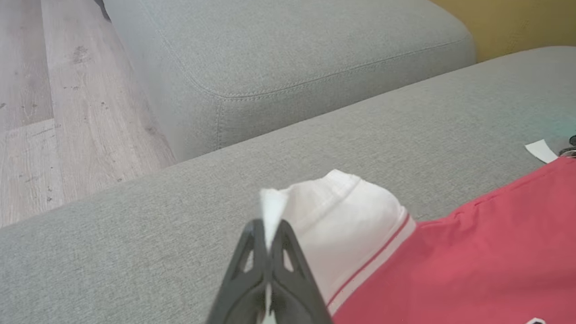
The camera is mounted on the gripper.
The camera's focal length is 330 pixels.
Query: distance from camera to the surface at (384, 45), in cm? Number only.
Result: 56.1
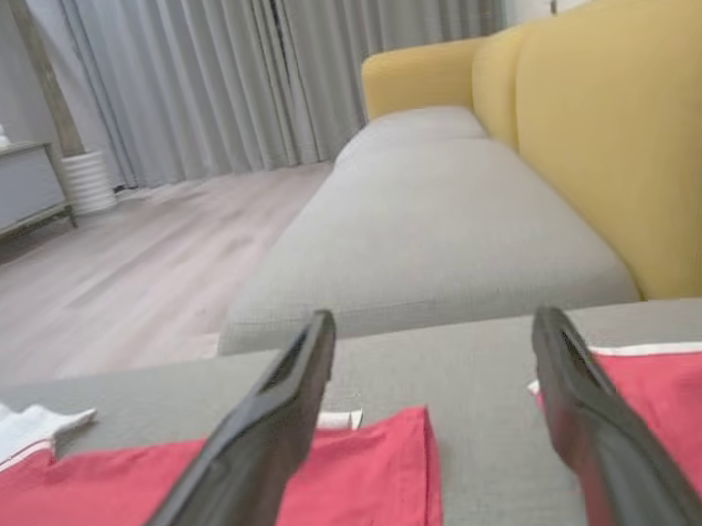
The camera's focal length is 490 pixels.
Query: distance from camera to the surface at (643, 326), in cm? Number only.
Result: 39.6
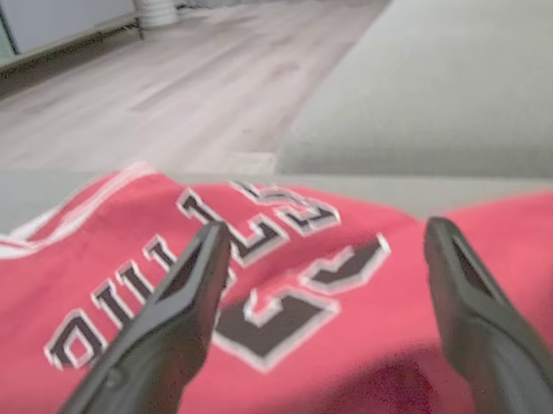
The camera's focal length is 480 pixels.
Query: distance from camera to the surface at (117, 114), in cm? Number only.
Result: 183.6
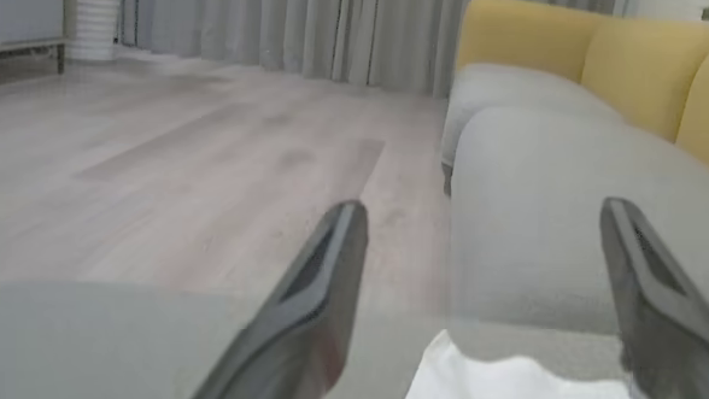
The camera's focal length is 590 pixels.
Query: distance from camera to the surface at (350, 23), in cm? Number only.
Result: 365.2
